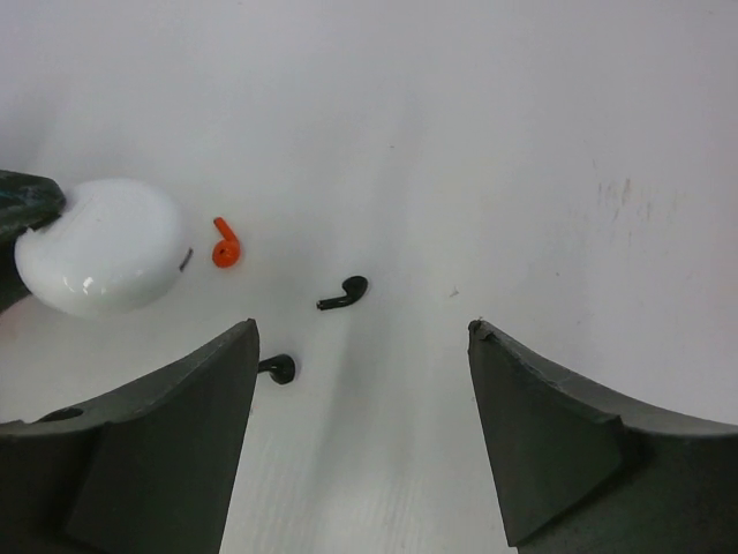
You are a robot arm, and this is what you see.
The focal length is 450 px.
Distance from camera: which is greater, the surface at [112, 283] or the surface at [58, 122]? surface at [58, 122]
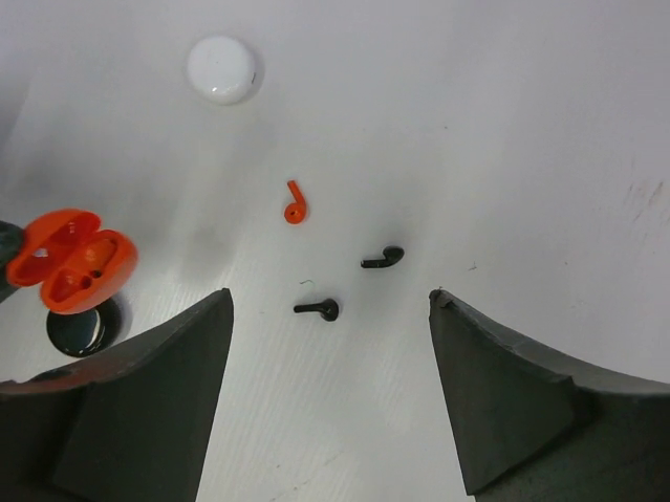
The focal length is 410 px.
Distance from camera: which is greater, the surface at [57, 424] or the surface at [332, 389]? surface at [332, 389]
